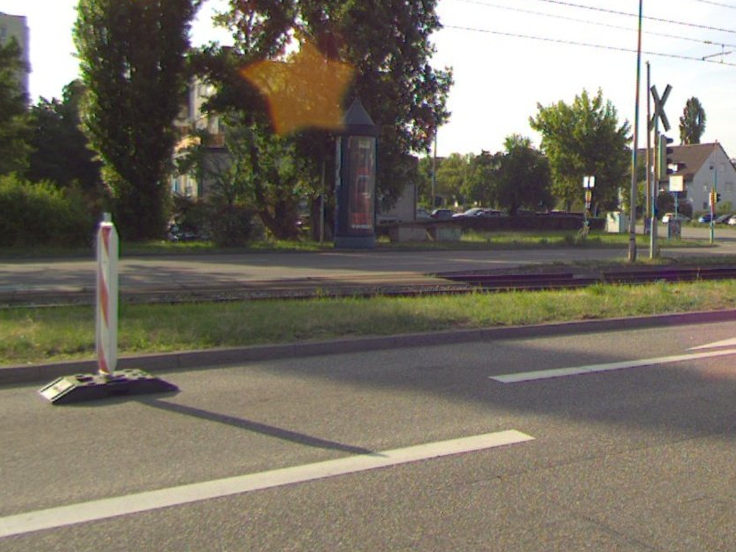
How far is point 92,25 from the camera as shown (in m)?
39.9

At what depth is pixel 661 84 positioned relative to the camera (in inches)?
889

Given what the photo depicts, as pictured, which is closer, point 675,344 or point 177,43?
point 675,344

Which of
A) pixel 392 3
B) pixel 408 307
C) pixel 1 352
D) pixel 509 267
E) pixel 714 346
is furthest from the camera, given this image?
pixel 392 3

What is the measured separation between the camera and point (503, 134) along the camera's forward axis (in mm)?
59860

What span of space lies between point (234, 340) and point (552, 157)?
2280 inches

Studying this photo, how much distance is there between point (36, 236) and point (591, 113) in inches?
1753

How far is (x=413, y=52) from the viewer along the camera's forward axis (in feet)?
134

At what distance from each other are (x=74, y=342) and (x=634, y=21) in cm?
1848

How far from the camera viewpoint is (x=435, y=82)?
4113cm

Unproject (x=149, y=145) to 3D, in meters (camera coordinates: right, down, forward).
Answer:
(-9.35, -5.59, 40.79)

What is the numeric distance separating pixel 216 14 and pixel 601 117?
3036 cm

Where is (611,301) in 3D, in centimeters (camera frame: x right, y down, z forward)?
(300, 32, 1057)

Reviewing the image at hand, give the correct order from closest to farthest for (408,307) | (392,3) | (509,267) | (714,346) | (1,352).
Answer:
(1,352), (714,346), (408,307), (509,267), (392,3)

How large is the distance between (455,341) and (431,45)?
36.0 metres

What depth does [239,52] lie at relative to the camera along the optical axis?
4034cm

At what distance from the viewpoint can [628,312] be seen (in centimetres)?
1008

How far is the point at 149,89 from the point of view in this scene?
39.8 m

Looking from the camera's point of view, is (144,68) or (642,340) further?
(144,68)

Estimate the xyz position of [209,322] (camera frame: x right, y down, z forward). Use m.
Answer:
(-1.44, 0.40, 8.78)

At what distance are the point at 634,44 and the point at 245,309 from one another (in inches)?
631

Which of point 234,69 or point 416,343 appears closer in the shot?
point 416,343

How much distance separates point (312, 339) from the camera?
327 inches
